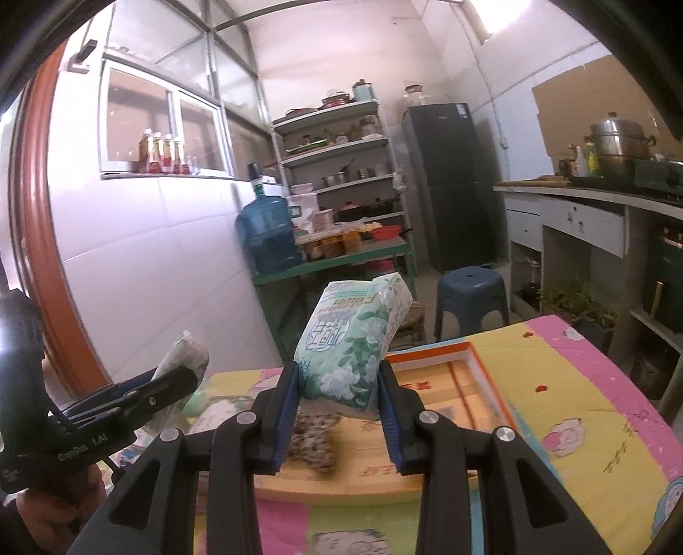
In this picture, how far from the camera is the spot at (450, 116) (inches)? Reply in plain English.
Depth: 62.1 inches.
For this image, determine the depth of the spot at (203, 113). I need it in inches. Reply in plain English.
Estimated at 44.3 inches.
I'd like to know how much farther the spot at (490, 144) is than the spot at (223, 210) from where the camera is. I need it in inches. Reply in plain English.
My estimate is 23.8 inches.
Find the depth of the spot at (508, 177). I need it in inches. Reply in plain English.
The camera is 65.3 inches from the spot at (508, 177).
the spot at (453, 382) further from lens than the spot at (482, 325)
No
